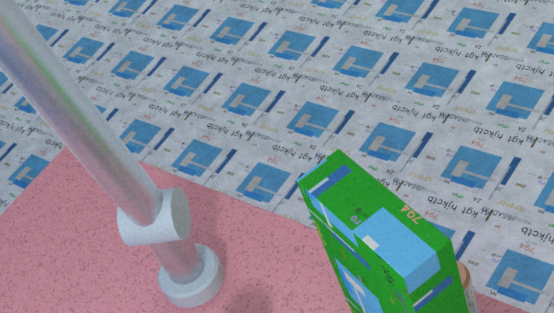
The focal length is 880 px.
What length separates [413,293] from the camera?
0.876 metres

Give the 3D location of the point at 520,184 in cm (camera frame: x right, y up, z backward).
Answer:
(61.9, -7.2, -225.3)

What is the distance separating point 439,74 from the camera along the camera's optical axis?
8.545 ft

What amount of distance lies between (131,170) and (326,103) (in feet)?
5.288

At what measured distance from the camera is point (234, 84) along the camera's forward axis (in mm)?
2846

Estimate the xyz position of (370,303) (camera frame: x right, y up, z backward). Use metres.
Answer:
(0.111, -0.174, -1.043)

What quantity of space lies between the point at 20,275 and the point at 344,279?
2.006 feet

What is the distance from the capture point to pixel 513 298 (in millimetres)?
2042

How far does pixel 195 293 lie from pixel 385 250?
45.7cm

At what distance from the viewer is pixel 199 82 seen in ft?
9.532

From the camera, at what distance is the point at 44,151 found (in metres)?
2.898

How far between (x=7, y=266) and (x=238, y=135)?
1.290m

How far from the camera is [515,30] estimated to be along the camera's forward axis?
2636mm

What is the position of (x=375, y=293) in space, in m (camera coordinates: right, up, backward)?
(0.110, -0.154, -0.991)

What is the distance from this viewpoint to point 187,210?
1.221 metres

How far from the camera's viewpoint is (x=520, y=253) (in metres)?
2.118

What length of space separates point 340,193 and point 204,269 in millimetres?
400

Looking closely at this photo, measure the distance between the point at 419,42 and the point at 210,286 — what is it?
5.377 ft
